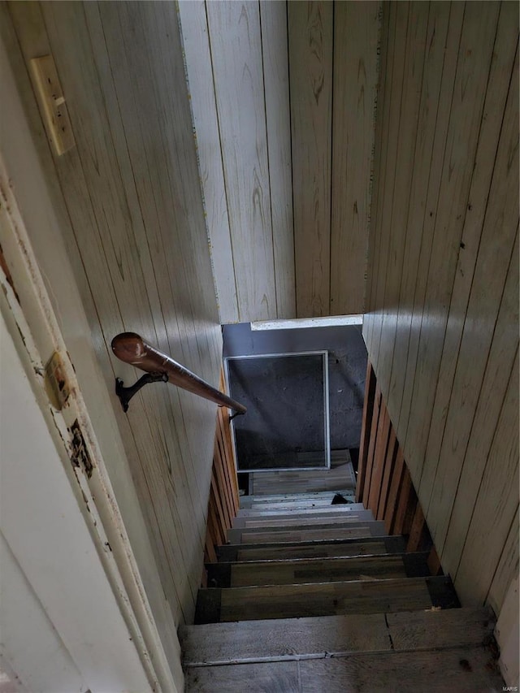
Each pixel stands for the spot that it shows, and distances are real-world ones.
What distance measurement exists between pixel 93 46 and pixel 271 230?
1.65 metres

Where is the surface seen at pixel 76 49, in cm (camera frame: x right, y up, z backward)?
(-31, 51, -74)

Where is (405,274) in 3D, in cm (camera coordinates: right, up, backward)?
(58, 29, -173)

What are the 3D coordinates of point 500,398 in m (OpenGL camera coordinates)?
(0.57, -0.12, -1.02)

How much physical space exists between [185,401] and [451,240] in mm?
1060

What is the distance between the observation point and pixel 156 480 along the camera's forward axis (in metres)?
1.14

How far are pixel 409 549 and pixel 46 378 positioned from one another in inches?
83.1

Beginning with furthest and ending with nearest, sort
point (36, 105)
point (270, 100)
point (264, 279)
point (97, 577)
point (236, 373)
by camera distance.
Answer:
point (236, 373)
point (264, 279)
point (270, 100)
point (97, 577)
point (36, 105)

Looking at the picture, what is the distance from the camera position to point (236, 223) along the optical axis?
240 centimetres

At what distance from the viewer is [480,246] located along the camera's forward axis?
1.07 meters

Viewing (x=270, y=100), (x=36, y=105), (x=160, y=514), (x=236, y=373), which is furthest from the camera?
(x=236, y=373)

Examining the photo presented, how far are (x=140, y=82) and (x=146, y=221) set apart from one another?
38 centimetres

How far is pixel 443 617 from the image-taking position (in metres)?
1.21

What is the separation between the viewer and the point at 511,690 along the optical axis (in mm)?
1039

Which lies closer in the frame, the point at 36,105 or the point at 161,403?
the point at 36,105

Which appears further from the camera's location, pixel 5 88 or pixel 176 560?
pixel 176 560

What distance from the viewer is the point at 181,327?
166cm

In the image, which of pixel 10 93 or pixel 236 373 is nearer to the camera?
pixel 10 93

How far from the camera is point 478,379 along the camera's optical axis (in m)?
1.13

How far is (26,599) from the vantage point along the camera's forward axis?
0.83 m

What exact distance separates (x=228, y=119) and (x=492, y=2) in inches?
53.9

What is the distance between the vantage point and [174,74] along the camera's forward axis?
169cm

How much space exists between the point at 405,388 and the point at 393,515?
35.9 inches
